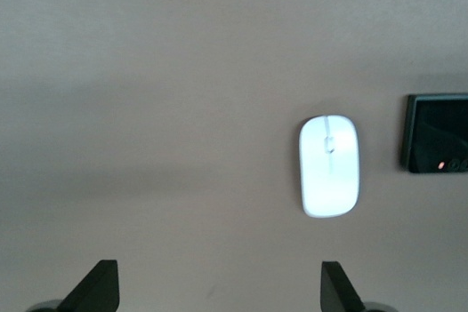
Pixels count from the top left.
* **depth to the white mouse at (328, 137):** 34.0 cm
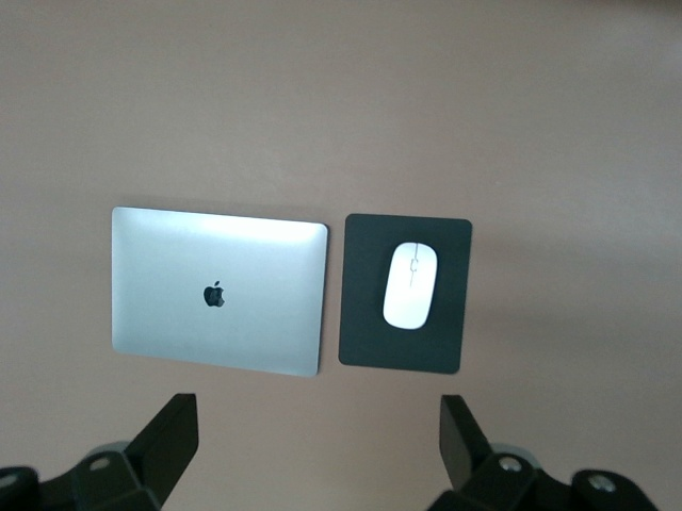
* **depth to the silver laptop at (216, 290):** 57.0 cm
